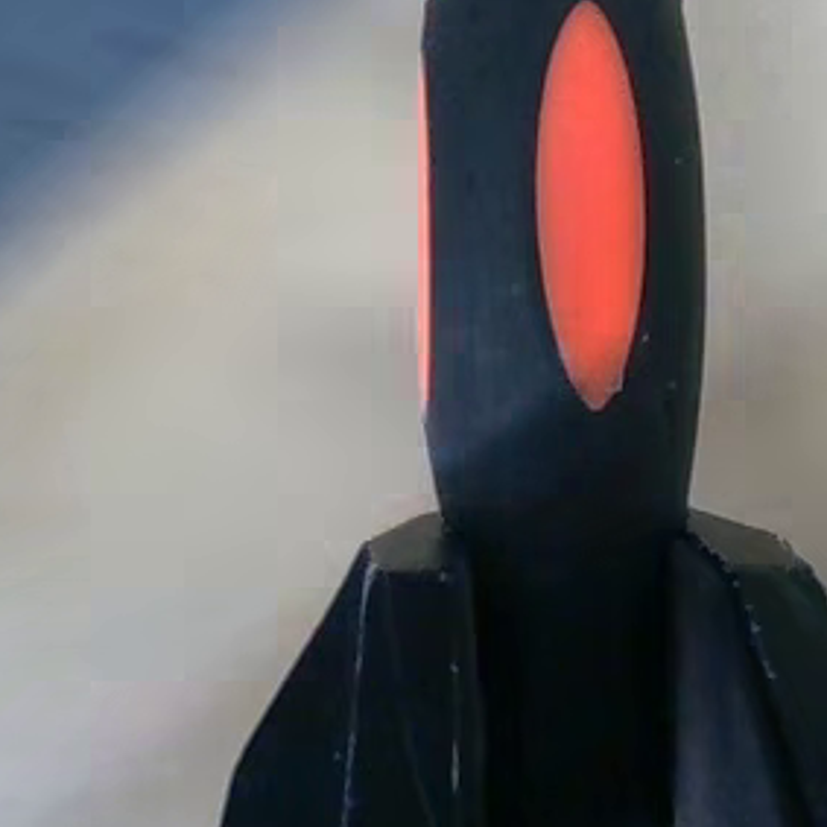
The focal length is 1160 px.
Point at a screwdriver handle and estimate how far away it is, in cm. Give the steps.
Location: (559, 109)
Edges: (422, 393), (696, 393)
Span in pixels = 696 - 422 = 274 px
Real span ≈ 2.2 cm
Distance from the camera = focal length · real span / span in pixels = 1160 · 2.2 / 274 = 9.3 cm
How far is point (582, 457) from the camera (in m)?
0.087
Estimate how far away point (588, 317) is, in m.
0.086
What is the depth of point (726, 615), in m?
0.077
